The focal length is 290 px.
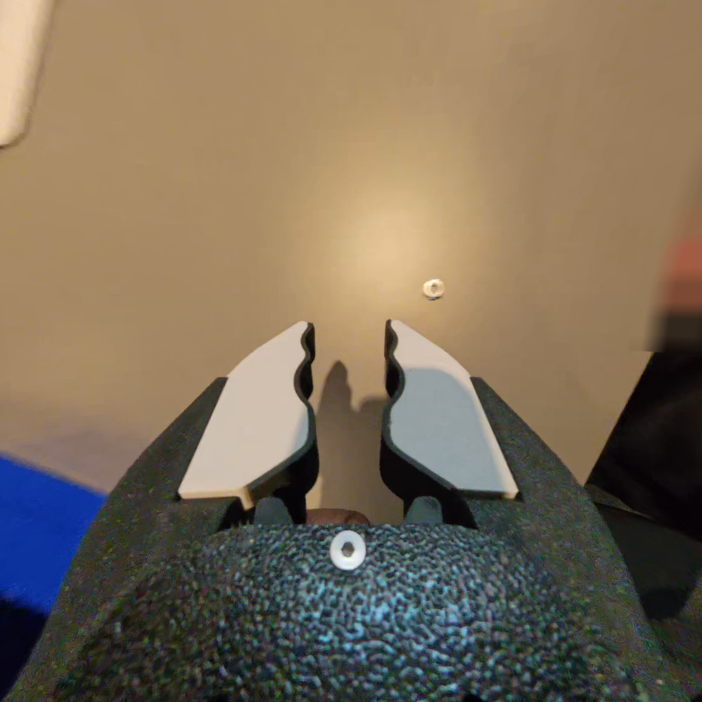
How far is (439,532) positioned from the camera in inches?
2.09

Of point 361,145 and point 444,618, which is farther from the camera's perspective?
point 361,145

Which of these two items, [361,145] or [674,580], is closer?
[361,145]

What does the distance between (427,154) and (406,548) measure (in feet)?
0.85

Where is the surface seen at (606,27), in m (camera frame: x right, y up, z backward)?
(0.177, 0.225, -0.205)

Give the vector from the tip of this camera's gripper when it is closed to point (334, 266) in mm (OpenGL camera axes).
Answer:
(-13, 60, -97)

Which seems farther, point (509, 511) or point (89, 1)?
point (89, 1)

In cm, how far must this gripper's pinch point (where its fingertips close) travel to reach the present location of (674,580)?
42.1

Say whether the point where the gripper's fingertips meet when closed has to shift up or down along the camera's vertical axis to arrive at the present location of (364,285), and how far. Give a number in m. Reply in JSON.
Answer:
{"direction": "up", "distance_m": 0.044}

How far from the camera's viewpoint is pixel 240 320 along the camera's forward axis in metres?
0.25

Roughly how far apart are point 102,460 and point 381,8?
0.45 m

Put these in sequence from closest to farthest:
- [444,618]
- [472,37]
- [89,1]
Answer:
[444,618]
[472,37]
[89,1]

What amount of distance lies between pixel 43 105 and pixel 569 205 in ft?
1.46

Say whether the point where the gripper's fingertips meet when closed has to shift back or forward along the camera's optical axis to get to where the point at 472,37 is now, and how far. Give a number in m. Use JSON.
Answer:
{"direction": "forward", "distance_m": 0.071}

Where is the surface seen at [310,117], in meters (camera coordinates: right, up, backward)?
(-0.032, 0.185, -0.233)

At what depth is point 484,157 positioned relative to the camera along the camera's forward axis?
221mm

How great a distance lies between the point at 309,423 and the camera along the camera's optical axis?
7.9cm

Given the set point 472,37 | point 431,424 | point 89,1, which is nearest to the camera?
point 431,424

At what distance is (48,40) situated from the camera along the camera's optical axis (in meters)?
0.25

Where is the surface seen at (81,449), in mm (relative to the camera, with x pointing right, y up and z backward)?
(-259, -94, -283)

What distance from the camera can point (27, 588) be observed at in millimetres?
179

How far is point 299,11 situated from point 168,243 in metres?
0.21

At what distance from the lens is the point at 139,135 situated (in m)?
0.25

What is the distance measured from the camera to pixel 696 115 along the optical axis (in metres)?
0.20

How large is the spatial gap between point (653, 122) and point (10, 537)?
539 mm

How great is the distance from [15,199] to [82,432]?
0.730 ft

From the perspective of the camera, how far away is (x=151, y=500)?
0.198 ft
